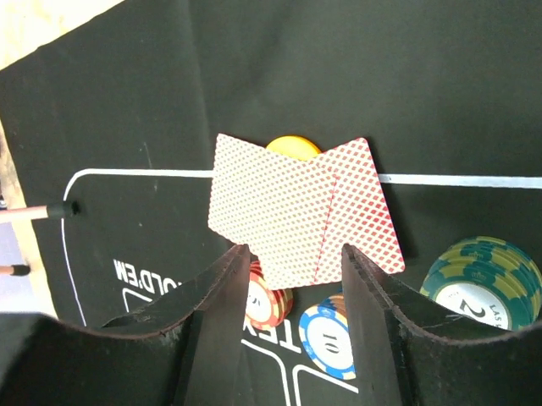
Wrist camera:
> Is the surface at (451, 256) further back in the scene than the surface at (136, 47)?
nope
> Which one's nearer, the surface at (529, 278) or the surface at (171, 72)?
The surface at (529, 278), by the look of it.
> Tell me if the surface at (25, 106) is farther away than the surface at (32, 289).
nope
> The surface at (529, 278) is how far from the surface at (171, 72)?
It comes to 0.229 m.
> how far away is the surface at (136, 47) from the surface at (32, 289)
Approximately 0.646 m.
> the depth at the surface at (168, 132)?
0.266 m or so.
